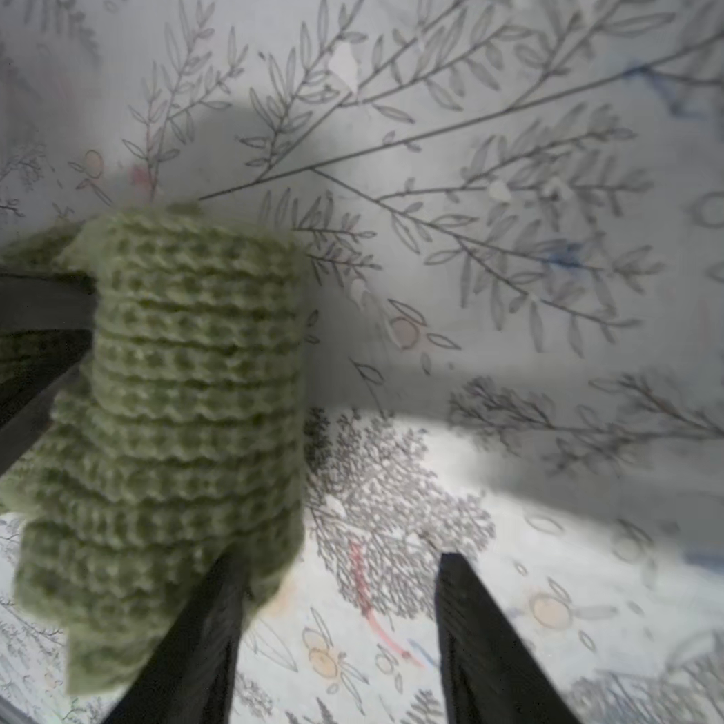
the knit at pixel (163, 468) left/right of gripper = Left
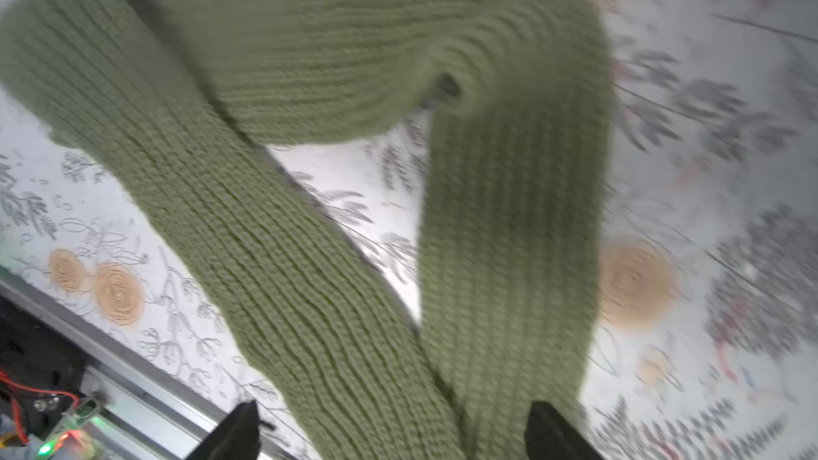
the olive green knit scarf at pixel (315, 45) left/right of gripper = Left
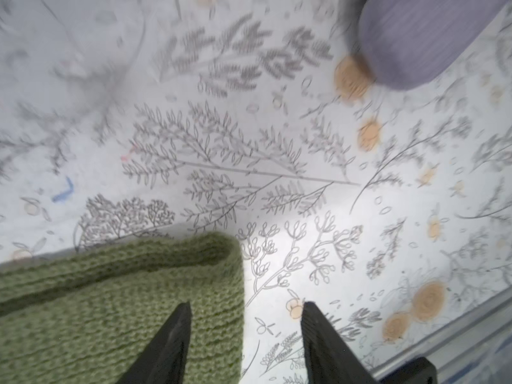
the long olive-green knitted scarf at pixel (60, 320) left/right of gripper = Left
